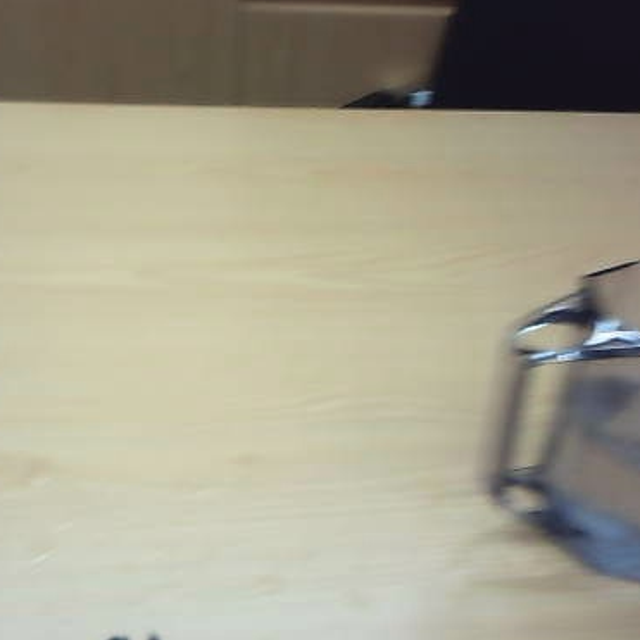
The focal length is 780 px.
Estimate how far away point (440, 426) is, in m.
0.376
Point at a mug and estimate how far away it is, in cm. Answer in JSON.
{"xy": [637, 440], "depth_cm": 26.4}
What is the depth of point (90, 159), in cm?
68.4
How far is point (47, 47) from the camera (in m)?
1.424
